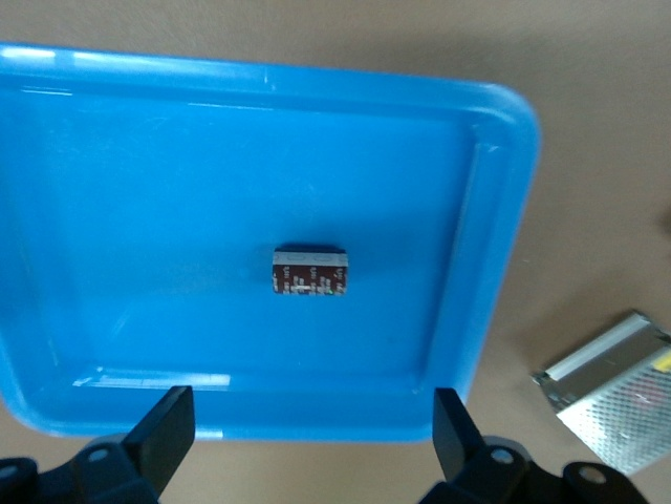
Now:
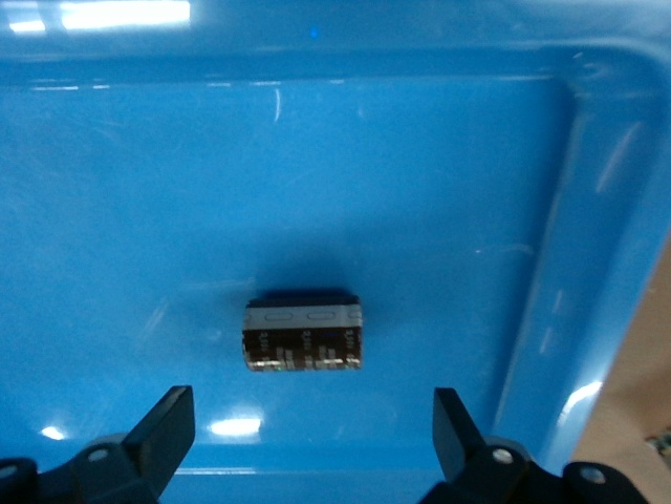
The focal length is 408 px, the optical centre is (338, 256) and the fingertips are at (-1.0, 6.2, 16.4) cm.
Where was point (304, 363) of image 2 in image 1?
[310, 288]
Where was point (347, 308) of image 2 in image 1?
[339, 255]
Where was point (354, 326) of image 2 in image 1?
[343, 266]
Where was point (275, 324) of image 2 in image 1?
[294, 262]
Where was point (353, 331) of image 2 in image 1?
[342, 269]
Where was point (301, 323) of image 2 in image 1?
[310, 262]
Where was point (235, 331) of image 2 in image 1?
[265, 266]
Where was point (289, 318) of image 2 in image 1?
[303, 259]
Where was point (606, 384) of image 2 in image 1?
[496, 329]
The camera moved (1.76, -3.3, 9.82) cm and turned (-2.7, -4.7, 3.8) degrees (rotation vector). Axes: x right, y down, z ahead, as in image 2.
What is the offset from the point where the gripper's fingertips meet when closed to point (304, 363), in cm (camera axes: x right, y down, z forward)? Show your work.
Same point in image 1: (310, 288)
Lens distortion: small
With the camera's turn undone = (310, 288) rotated by (2.7, 4.7, -3.8) degrees = (345, 269)
Shift in y = 269 − 363 = -94 px
Pixels from centre = 269 − 256 = 13 px
Depth = (focal length × move down − pixels from centre × move ahead) / shift = (408 × (-3.3) − 13 × 9.82) / (-94) = (-1346.4 − 127.66) / (-94) = -1474.06 / (-94) = 15.7 cm
Right of the camera = (x − centre x) × depth / focal length = (304 − 338) × 15.7 / 408 = -1.3 cm
Down from the camera = (y − centre y) × depth / focal length = (363 − 256) × 15.7 / 408 = 4.1 cm
From the fingertips = (right, down, depth) − fingertips = (-1.3, 4.1, 15.7) − (-1.0, 6.2, 16.4) = (-0.3, -2.1, -0.7) cm
Between the fingers? no
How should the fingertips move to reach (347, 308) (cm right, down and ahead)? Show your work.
Same point in image 1: (339, 255)
Lens distortion: small
With the camera's turn undone = (339, 255) rotated by (2.7, 4.7, -3.8) degrees = (372, 235)
Shift in y = 235 − 308 = -73 px
Pixels from centre = 235 − 256 = -21 px
Depth = (focal length × move down − pixels from centre × move ahead) / shift = (408 × (-3.3) − (-21) × 9.82) / (-73) = (-1346.4 − (-206.22)) / (-73) = -1140.18 / (-73) = 15.6 cm
Right of the camera = (x − centre x) × depth / focal length = (347 − 338) × 15.6 / 408 = 0.3 cm
Down from the camera = (y − centre y) × depth / focal length = (308 − 256) × 15.6 / 408 = 2.0 cm
From the fingertips = (right, down, depth) − fingertips = (0.3, 2.0, 15.6) − (-1.0, 6.2, 16.4) = (1.3, -4.2, -0.8) cm
Between the fingers? no
